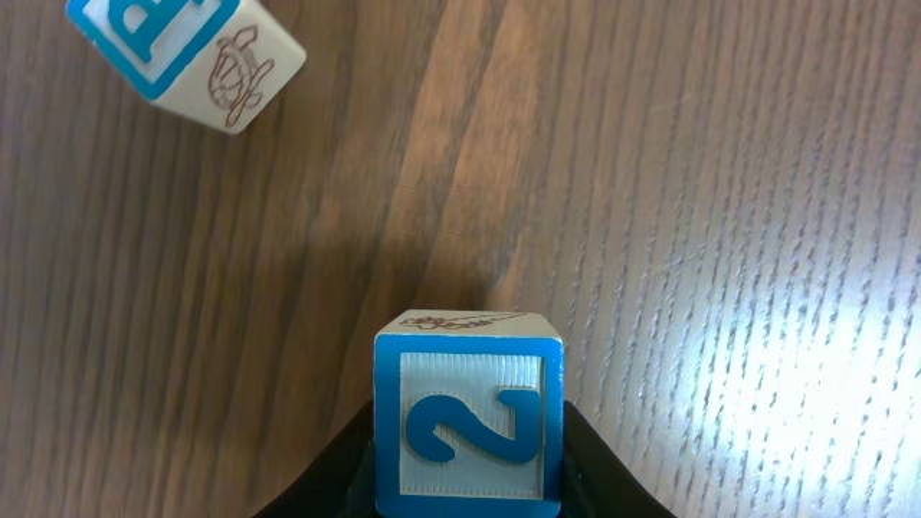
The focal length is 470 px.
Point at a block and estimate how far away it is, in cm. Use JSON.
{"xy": [468, 364], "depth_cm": 7.2}
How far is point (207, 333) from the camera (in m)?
0.130
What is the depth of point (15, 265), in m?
0.136
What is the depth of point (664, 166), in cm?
11.5
